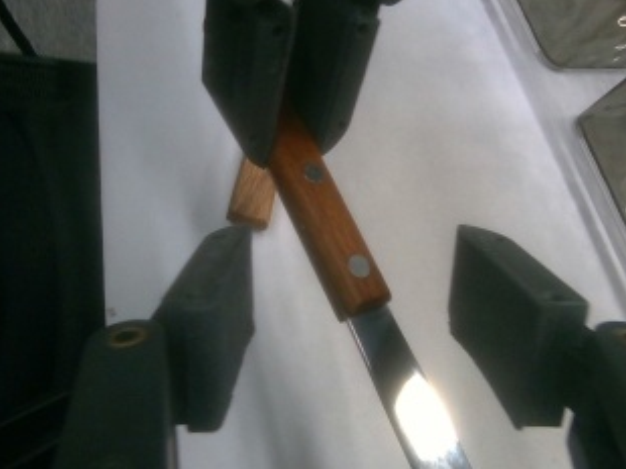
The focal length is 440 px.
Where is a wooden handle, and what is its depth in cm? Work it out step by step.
Location: (338, 251)
Edges: (295, 227), (343, 202)
Size in the image = √((343 − 295)² + (227 − 202)²) = 54 px
Physical size ≈ 1.4 cm
Distance = focal length × physical size / size in the image = 440 × 1.4 / 54 = 11.4 cm
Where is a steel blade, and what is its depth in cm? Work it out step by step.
Location: (414, 409)
Edges: (385, 404), (429, 384)
Size in the image = √((429 − 385)² + (404 − 384)²) = 48 px
Physical size ≈ 1.1 cm
Distance = focal length × physical size / size in the image = 440 × 1.1 / 48 = 10.1 cm
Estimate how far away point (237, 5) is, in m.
0.088
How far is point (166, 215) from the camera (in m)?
0.166
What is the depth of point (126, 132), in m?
0.175
